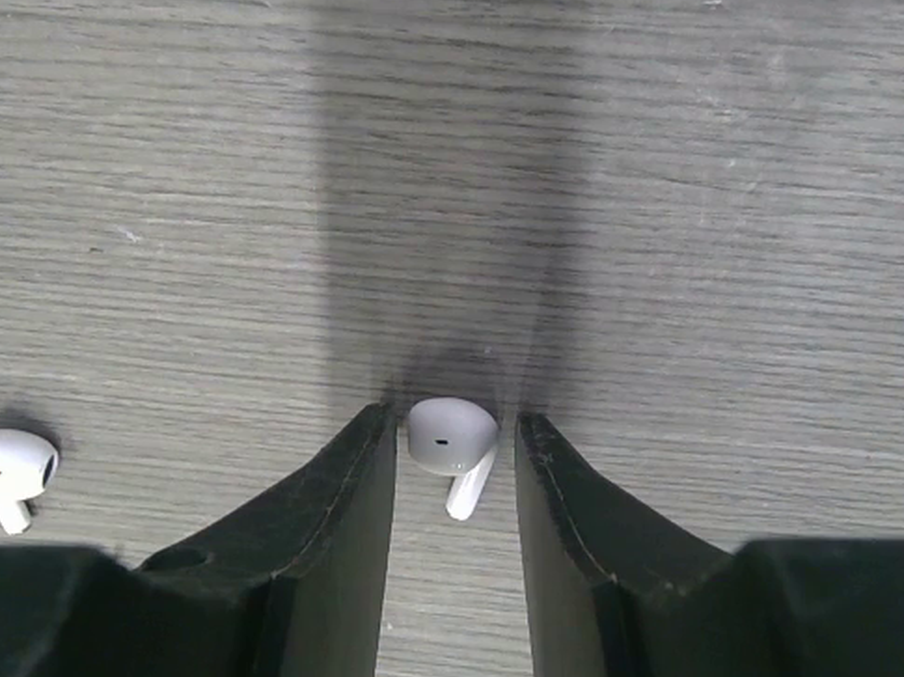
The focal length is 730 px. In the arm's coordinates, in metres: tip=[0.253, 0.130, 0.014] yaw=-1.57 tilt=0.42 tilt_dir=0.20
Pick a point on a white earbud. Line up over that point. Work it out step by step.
White earbud: pixel (452, 431)
Going straight down, the gripper lands at: (451, 430)
Offset right in the picture: about 0.001 m
Offset up in the picture: about 0.002 m
Picture right, in the arm's axes = (cos(yaw), sin(yaw)) = (cos(-1.57), sin(-1.57)) = (0.001, -1.000)
Picture up, in the arm's axes = (-sin(yaw), cos(yaw)) = (1.000, 0.001)
Move = offset right * picture right + offset up * picture up = 0.001 * (0.001, -1.000) + 0.002 * (1.000, 0.001) = (0.002, -0.001) m
New position = tip + move = (0.253, 0.130) + (0.002, -0.001) = (0.255, 0.129) m
Distance to move = sqrt(0.002^2 + (-0.001)^2) = 0.002 m
Lined up already (within 0.02 m)? 0.002 < 0.02, so yes
